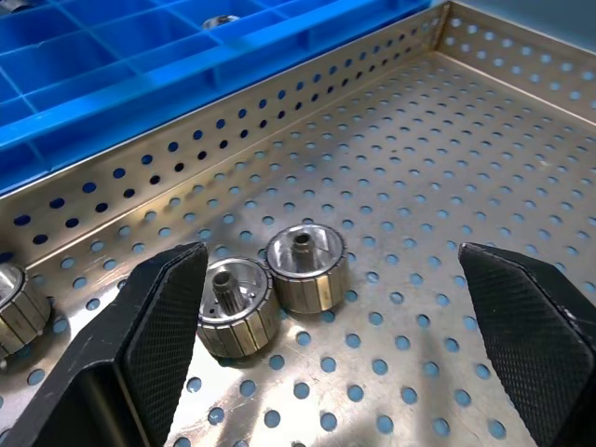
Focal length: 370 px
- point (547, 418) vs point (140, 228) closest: Point (547, 418).
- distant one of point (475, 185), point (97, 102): Point (475, 185).
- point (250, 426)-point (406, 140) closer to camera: Point (250, 426).
